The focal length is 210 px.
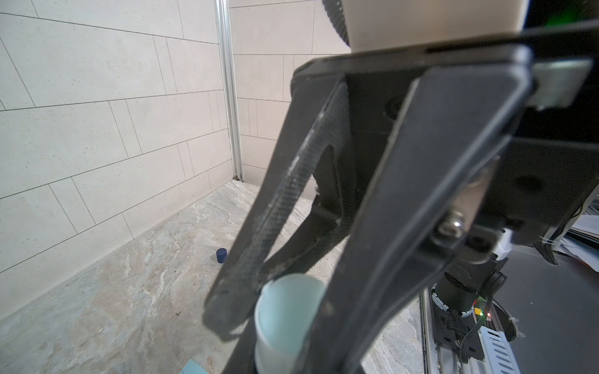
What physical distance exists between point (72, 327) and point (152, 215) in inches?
12.52

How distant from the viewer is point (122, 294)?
1.455 feet

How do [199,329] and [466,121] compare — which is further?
[199,329]

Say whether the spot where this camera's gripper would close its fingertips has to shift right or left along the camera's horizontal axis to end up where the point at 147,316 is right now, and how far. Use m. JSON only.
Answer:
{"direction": "left", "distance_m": 0.275}

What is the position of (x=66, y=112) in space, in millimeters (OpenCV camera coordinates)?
(-463, -171, 435)

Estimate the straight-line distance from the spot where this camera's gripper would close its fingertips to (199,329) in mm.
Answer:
379

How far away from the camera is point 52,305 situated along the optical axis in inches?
16.58

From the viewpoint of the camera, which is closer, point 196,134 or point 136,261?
point 136,261

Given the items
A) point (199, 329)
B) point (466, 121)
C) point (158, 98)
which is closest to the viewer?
point (466, 121)

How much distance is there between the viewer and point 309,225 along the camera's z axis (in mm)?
97

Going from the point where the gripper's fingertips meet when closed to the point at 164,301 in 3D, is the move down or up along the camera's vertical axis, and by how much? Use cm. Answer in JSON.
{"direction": "down", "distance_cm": 14.7}

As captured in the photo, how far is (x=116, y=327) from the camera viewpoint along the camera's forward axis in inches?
15.30

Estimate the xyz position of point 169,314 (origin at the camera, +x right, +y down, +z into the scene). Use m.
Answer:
(-0.235, 0.211, 0.411)

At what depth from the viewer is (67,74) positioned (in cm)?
42.4

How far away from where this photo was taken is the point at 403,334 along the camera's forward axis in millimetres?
390

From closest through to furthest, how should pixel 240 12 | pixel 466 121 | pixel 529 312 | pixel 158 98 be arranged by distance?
pixel 466 121, pixel 529 312, pixel 158 98, pixel 240 12

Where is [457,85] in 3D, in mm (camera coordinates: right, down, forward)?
(39, -25, 48)

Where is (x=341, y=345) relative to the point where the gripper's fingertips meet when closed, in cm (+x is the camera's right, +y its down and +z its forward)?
(1.2, -2.1, -4.9)

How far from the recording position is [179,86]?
2.077 feet

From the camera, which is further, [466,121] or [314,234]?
[314,234]

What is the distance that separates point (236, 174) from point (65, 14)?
0.623m

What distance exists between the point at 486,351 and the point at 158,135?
2.893 ft

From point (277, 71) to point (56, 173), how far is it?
63.4 cm

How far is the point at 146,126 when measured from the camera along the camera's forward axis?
578 millimetres

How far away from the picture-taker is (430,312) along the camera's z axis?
42.3cm

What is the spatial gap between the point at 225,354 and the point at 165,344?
0.110 m

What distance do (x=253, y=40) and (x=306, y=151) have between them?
805mm
